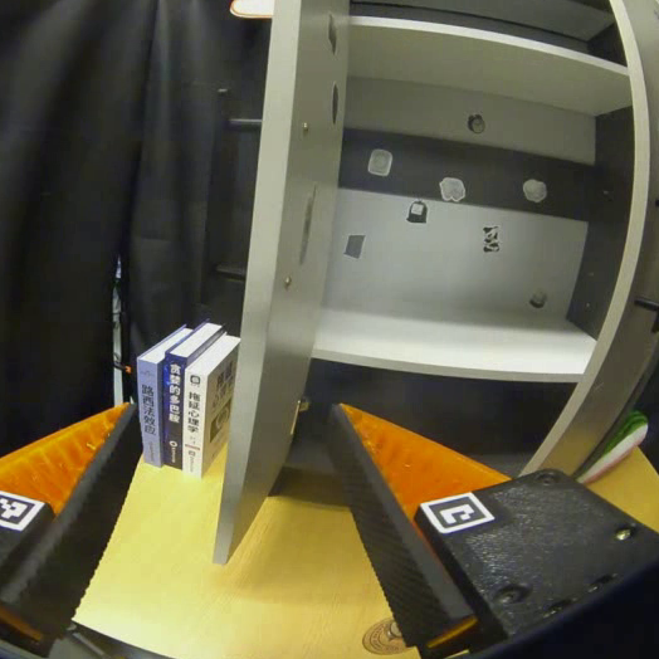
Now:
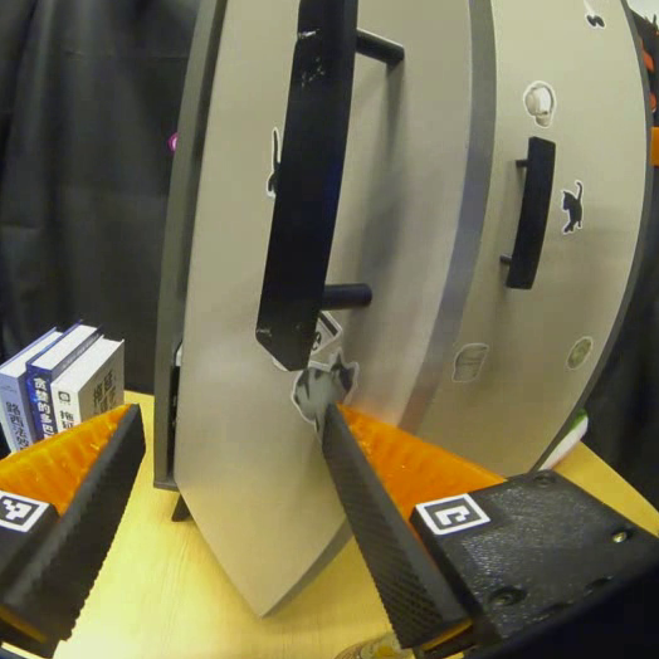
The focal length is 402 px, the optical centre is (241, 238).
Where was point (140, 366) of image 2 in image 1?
hidden
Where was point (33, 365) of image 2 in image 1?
[171, 353]
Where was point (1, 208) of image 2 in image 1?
[135, 221]
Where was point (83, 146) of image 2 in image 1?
[208, 168]
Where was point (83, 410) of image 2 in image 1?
[207, 393]
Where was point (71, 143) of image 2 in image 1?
[197, 166]
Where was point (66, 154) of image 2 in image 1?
[192, 175]
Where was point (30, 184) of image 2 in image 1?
[162, 201]
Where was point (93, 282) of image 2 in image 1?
[217, 286]
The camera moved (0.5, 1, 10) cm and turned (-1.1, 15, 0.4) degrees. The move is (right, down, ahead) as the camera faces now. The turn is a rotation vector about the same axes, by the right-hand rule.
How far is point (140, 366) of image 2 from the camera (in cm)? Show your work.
Same point in image 1: hidden, so can't triangulate
Estimated depth: about 73.5 cm
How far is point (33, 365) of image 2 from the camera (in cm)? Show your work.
Same point in image 1: (171, 353)
Lens distortion: too large to triangulate
Estimated depth: about 39.8 cm
